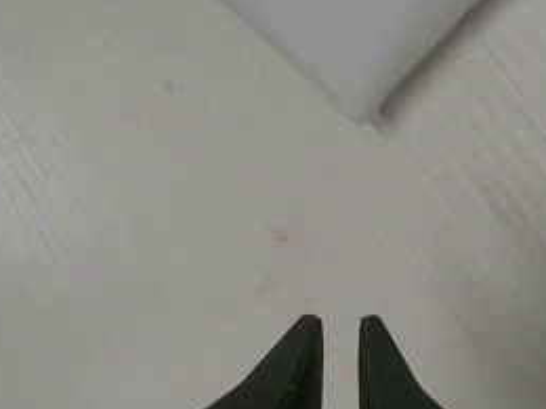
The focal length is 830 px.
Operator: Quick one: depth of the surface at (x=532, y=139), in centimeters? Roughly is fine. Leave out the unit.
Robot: 20
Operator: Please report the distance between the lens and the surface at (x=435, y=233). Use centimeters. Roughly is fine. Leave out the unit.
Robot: 22
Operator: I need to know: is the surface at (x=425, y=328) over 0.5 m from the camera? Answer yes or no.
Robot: no
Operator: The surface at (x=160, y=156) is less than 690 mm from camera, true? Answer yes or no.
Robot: yes
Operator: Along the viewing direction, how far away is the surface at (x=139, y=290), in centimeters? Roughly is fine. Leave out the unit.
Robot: 31
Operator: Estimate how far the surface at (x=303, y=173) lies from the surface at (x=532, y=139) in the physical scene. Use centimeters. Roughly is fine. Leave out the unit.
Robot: 7
